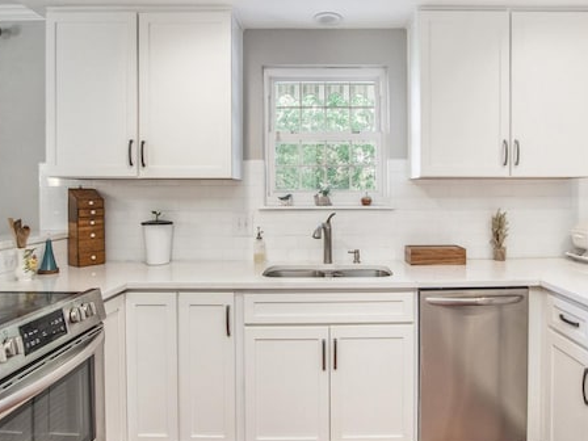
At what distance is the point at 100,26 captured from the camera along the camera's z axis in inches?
91.5

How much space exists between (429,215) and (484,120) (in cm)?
70

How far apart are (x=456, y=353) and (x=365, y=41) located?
1.94 metres

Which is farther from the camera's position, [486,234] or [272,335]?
[486,234]

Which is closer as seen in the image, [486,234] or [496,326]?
[496,326]

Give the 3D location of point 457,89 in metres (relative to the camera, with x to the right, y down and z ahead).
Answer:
(0.93, -0.75, 2.18)

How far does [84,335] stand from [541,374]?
6.90 feet

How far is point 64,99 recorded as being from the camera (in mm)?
2380

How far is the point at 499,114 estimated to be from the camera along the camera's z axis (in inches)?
85.5

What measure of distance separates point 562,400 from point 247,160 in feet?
7.05

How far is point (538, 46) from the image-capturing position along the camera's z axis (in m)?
2.11

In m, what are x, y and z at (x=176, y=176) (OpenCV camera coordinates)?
(-0.66, -0.26, 2.39)

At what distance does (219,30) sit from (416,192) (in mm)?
1541

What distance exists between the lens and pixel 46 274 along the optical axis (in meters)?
2.37

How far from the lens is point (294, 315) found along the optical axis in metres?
2.07

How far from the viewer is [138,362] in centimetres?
218

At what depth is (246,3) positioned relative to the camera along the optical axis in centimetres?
221

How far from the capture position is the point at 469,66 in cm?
216

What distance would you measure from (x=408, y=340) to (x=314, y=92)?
165 centimetres

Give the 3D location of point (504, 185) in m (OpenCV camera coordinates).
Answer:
(1.38, -0.23, 2.52)
